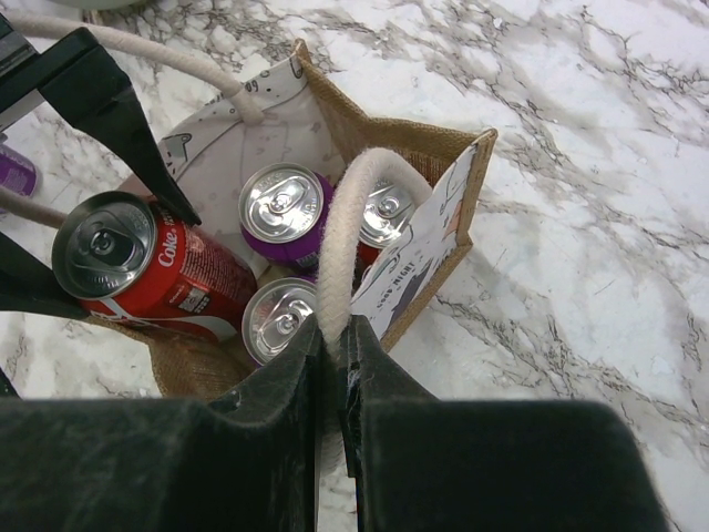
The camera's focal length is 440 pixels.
the surface at [506, 435] ↔ the surface at [230, 333] distance - 27.1 centimeters
depth at the handle at [357, 211] - 13.7 centimeters
the surface at [415, 126] to the handle at [357, 211] straight line - 11.3 centimeters
sensor-to-surface at [415, 126] distance - 22.9 centimeters
the surface at [626, 160] camera range - 37.1 centimeters
camera range to the surface at [230, 333] - 28.6 centimeters
